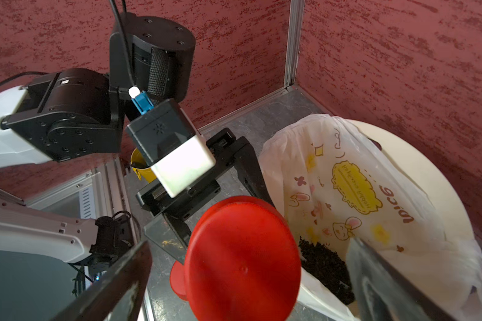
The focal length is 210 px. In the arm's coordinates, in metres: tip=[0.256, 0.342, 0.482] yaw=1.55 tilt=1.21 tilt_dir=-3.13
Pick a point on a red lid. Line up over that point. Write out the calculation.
Red lid: at (243, 257)
Spot straight below the gripper: (251, 267)
Gap right in the image ~ -0.004 m
Gap up in the image ~ 0.004 m
Image right, in the arm's axes = (cos(yaw), sin(yaw)) = (cos(1.55), sin(1.55)) = (0.021, 1.000)
Image up, in the arm's axes = (-sin(yaw), cos(yaw)) = (-1.000, 0.021)
Move = gap right * image right + gap up * image up = -0.004 * (0.021, 1.000) + 0.004 * (-1.000, 0.021) = (-0.004, -0.004) m
New position = tip + move = (0.256, 0.342) + (-0.004, -0.004) = (0.252, 0.338) m
Distance to move = sqrt((-0.004)**2 + (-0.004)**2) = 0.006 m
Lined up to begin with (within 0.02 m)? 0.006 < 0.02, so yes
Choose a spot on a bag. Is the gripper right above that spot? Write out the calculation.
Bag: at (340, 194)
Spot straight below the gripper: (251, 267)
Gap right in the image ~ 0.156 m
Gap up in the image ~ 0.168 m
Image right, in the arm's axes = (cos(yaw), sin(yaw)) = (cos(1.55), sin(1.55)) = (0.021, 1.000)
Image up, in the arm's axes = (-sin(yaw), cos(yaw)) = (-1.000, 0.021)
Move = gap right * image right + gap up * image up = 0.156 * (0.021, 1.000) + 0.168 * (-1.000, 0.021) = (-0.165, 0.160) m
New position = tip + move = (0.256, 0.342) + (-0.165, 0.160) = (0.091, 0.502) m
Distance to move = sqrt((-0.165)**2 + 0.160**2) = 0.230 m
Lined up (within 0.02 m)? 0.230 >= 0.02, so no
